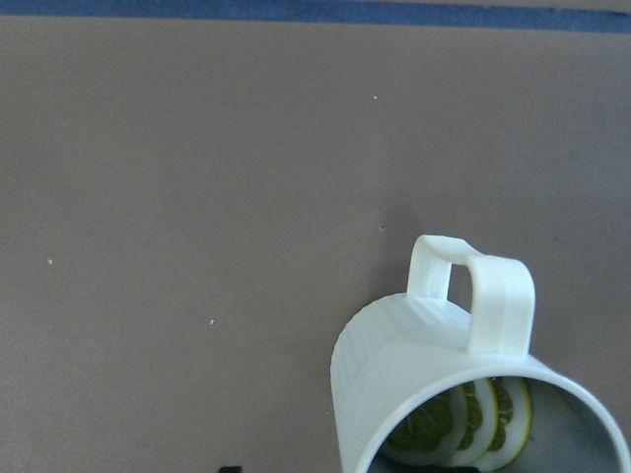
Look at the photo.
Query: I'd like the distance from the camera to point [287, 267].
Result: 21.6 centimetres
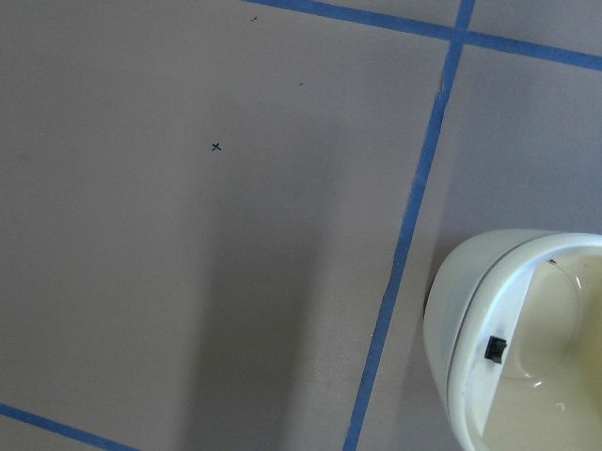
Query: I'd like the distance from the camera to point [537, 81].
Result: 32.7 centimetres
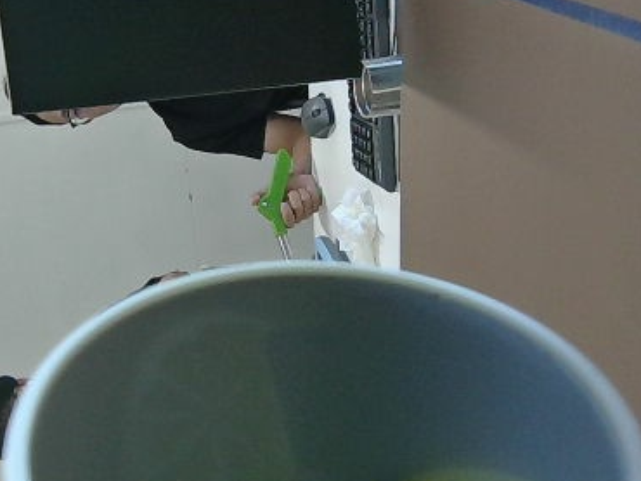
Query: I'd like the distance from the camera to point [459, 419].
Result: 14.3 centimetres
